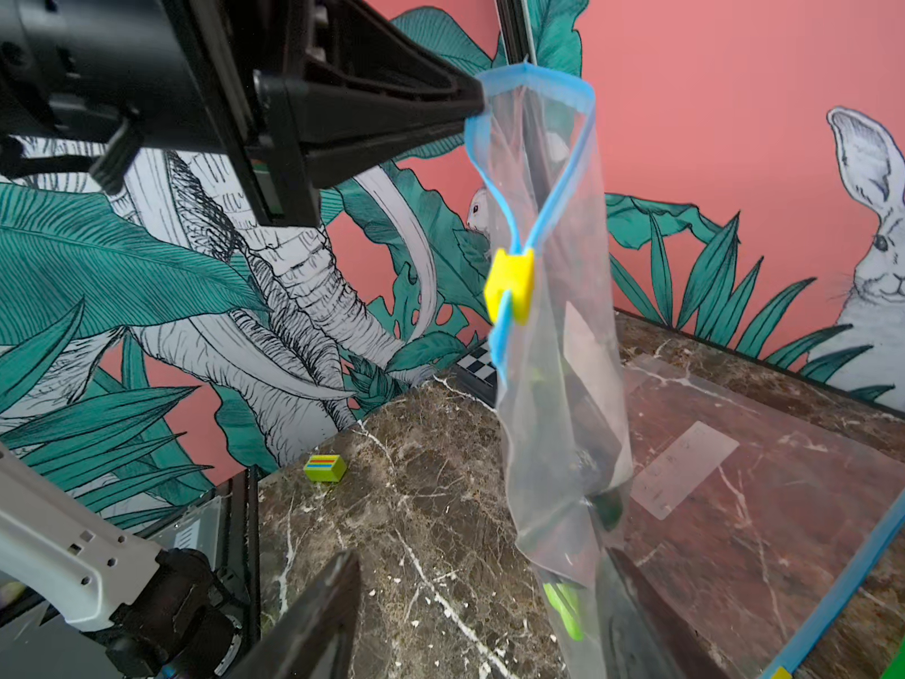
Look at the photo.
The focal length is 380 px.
Ignoring sideways offset, the empty bag at pixel (759, 499) is ahead of the fingertips along the gripper's axis by 228 mm.
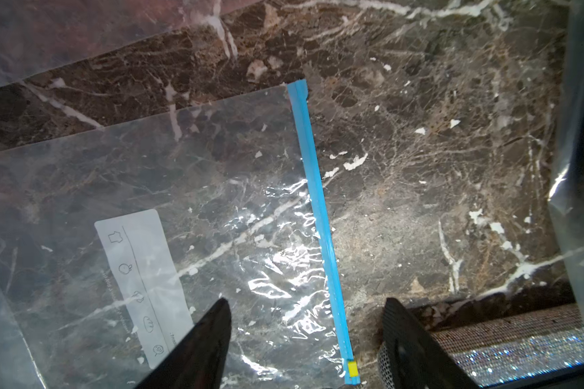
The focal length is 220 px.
Ignoring sideways offset, the yellow slider at pixel (351, 368) is ahead of the fingertips along the gripper's axis by 57 mm.
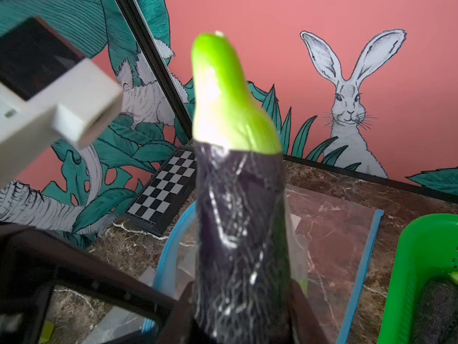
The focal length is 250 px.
Ignoring sideways offset, the green basket at pixel (401, 267) is ahead of the fingertips along the gripper's axis by 160 mm.
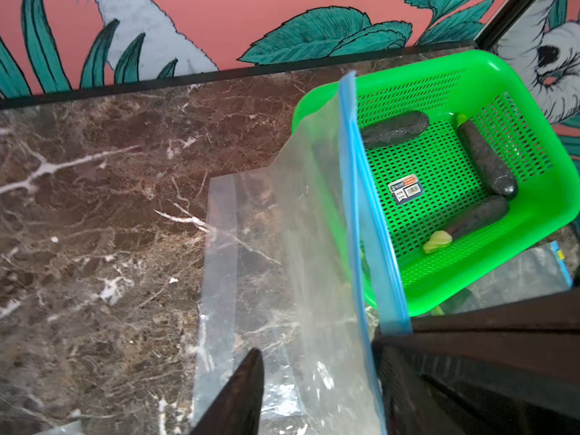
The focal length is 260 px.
Ignoring sideways offset, the green basket at pixel (559, 197) is ahead of the fingertips along the gripper's axis by 278 mm.
